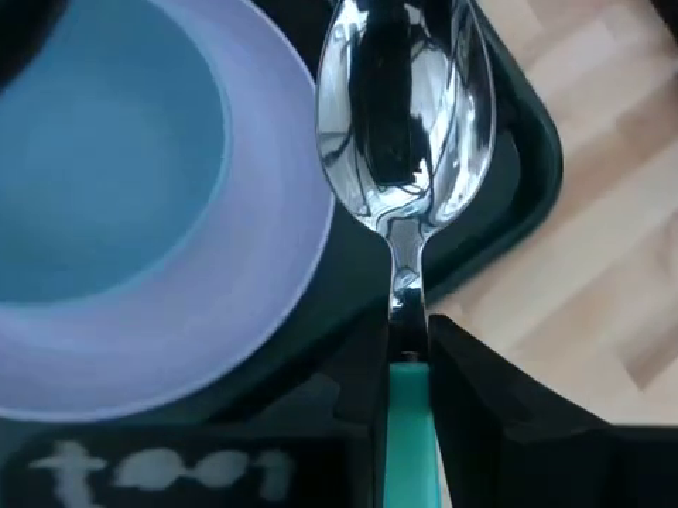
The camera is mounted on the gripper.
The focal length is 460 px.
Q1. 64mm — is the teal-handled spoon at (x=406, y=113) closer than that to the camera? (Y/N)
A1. N

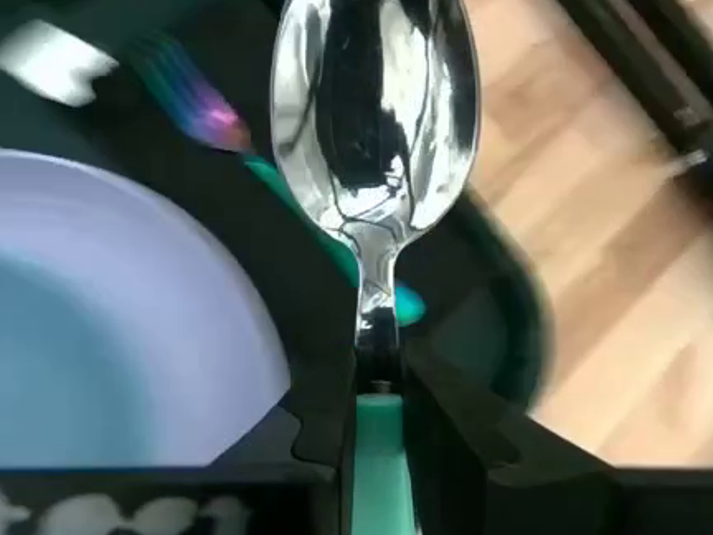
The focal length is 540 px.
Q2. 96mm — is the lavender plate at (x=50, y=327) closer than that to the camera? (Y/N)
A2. N

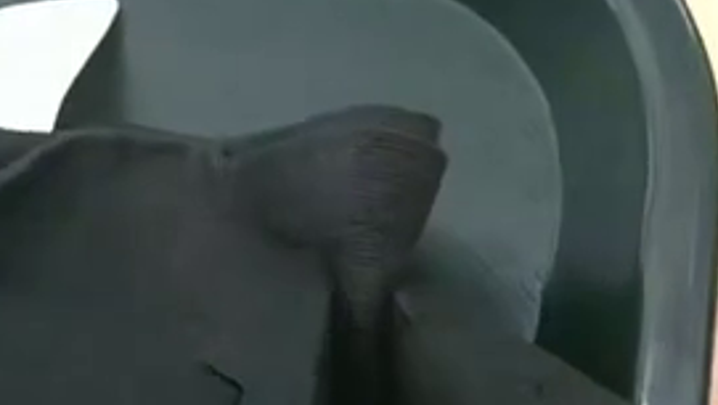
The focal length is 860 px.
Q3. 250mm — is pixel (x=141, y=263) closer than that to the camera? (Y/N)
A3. Y

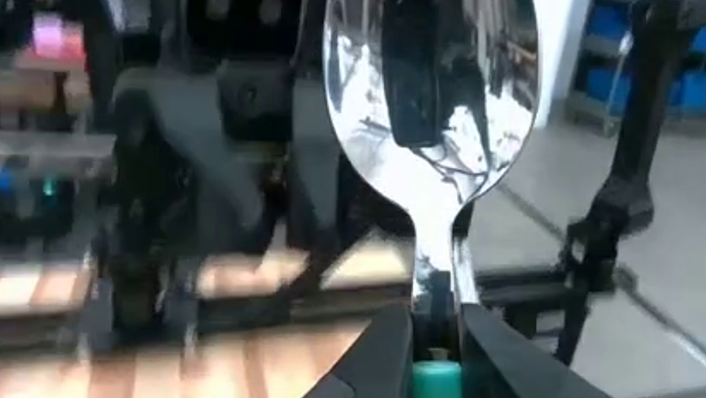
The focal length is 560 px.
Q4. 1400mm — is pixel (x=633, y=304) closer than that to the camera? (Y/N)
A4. N

